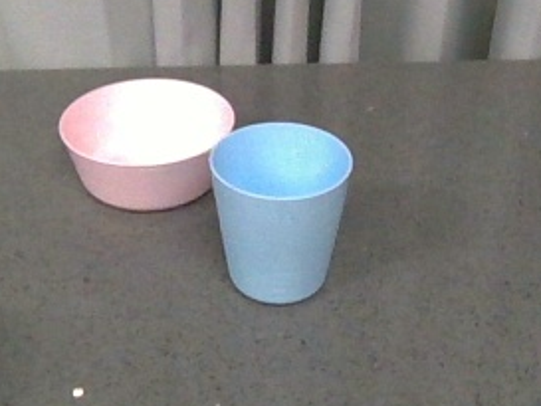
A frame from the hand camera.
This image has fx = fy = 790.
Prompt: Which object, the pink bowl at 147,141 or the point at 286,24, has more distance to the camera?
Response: The point at 286,24

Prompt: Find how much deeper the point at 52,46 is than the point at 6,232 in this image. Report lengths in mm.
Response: 206mm

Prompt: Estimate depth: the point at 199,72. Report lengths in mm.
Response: 711mm

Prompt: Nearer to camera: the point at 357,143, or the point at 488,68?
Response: The point at 357,143

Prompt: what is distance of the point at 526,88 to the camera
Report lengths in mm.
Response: 693mm

